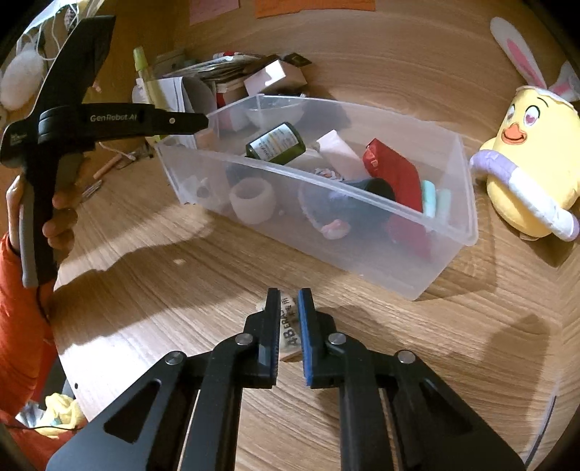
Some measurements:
(1) between point (430, 309) and point (223, 226) which is further from camera
Solution: Point (223, 226) lies farther out.
(2) Which one is farther, camera-wise: point (255, 278) or point (288, 197)?
Solution: The more distant is point (255, 278).
(3) Would point (335, 350) be more than 9.1 centimeters from the camera in this shot?
Solution: no
(4) How far is point (103, 329) from me, looking through this camera in centimeters? A rough figure will do.
Solution: Estimated at 14 centimeters.
